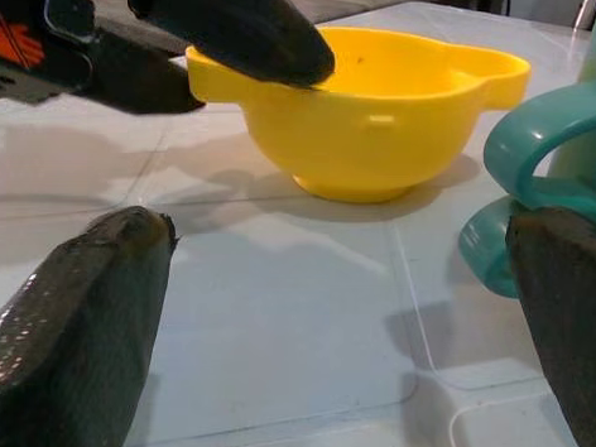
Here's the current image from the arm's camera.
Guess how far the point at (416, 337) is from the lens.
0.160 metres.
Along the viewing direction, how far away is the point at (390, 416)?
0.138 metres.
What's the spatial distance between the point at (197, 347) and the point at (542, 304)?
0.103 metres.
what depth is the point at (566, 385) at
0.078 metres.
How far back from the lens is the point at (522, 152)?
0.103 metres.
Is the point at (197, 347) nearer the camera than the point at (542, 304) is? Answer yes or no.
No.
